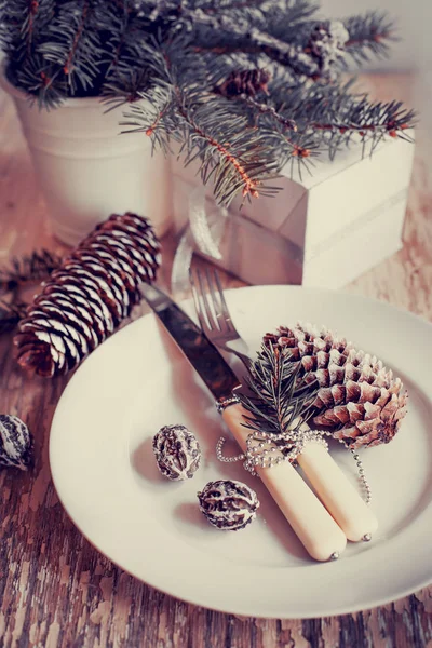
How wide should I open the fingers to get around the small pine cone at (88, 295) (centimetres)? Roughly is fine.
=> Somewhere near 5 centimeters.
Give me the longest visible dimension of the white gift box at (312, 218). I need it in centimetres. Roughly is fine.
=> Roughly 15 centimeters at its longest.
